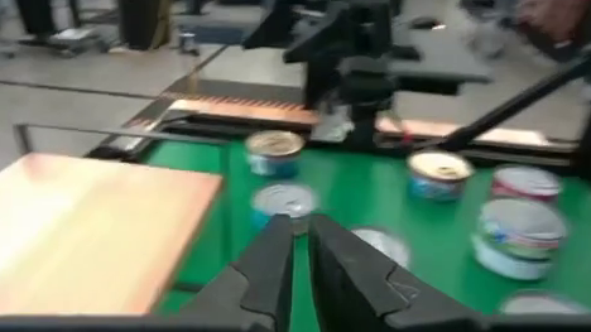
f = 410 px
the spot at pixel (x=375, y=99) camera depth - 67.8 centimeters
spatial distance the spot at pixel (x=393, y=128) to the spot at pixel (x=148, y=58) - 384.2 centimeters
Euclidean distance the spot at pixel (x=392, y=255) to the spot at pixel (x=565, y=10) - 446.2 centimeters
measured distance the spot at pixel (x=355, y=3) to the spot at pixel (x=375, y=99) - 29.6 centimeters
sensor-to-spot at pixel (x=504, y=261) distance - 47.6 centimeters
